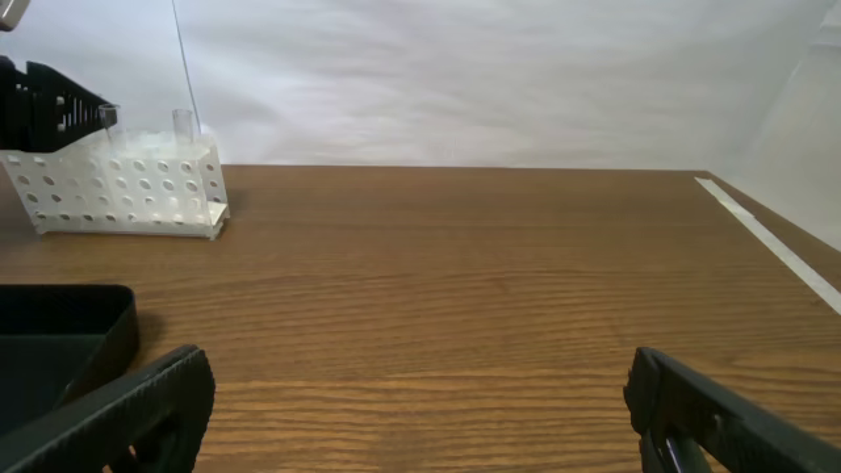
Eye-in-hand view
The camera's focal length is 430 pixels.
Suppose you drive the end effector forward by 20 inches. Would you still come up short of the white perforated plastic rack near x=145, y=188? (yes/no) Answer: No.
Find: distance between gripper tips and the test tube near x=109, y=111. Answer: 17.1 inches.
Looking at the image, how far left or right of the fingertips is the white perforated plastic rack near x=145, y=188? Answer: 10.7 inches to the left.
